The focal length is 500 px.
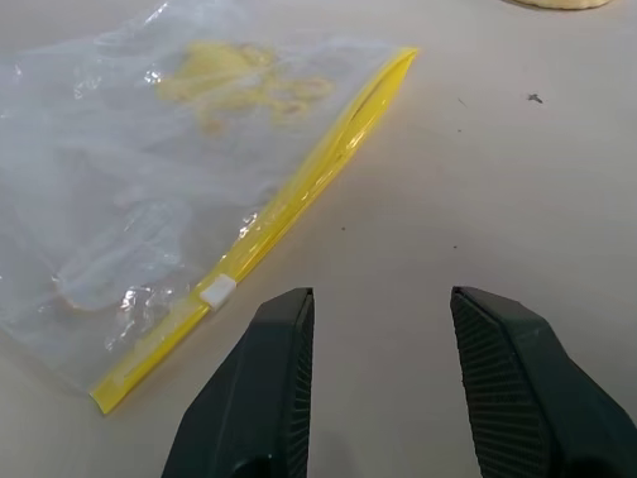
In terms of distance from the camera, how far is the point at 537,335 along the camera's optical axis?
0.237 ft

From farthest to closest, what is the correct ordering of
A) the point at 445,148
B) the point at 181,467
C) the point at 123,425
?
the point at 445,148 → the point at 123,425 → the point at 181,467

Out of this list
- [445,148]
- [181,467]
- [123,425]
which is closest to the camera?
[181,467]

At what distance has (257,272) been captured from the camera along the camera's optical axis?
16.4cm

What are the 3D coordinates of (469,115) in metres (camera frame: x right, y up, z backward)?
(0.069, 0.056, -0.227)

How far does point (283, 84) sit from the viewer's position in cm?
24.0

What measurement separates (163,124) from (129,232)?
0.064m

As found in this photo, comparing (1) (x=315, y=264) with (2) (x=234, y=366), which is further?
(1) (x=315, y=264)

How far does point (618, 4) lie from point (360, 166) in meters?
0.244

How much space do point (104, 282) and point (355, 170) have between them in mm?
101

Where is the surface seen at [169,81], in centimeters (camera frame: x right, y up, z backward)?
(-7.0, 7.4, -24.1)

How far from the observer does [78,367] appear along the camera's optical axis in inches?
5.66

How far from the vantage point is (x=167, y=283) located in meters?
0.161

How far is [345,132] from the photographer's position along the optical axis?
0.214 m

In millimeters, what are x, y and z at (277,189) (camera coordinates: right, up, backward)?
(-15, 19, -190)

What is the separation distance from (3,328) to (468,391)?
0.138 metres

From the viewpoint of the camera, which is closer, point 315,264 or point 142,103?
point 315,264

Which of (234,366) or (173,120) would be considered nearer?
(234,366)

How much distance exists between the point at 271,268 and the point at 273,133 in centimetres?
7.3

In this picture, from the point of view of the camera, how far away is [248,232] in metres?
0.172

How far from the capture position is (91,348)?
14.8 cm

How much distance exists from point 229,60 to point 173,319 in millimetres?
152

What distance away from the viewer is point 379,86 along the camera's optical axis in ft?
0.784
